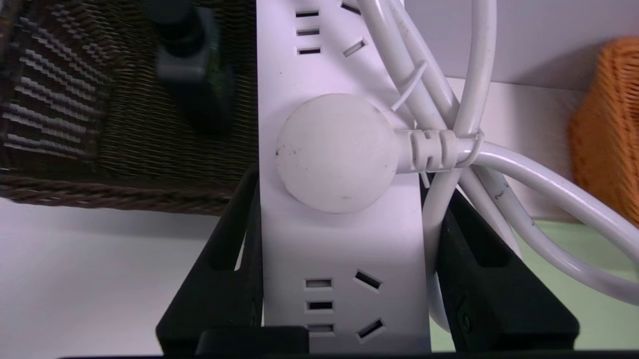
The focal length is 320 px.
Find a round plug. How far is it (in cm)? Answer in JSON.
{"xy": [335, 152], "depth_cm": 8.5}
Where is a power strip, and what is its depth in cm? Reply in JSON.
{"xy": [339, 240], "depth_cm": 10.1}
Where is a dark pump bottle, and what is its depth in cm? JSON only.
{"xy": [192, 64], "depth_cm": 23.7}
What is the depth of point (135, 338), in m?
0.279
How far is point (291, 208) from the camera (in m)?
0.103
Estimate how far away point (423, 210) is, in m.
0.102
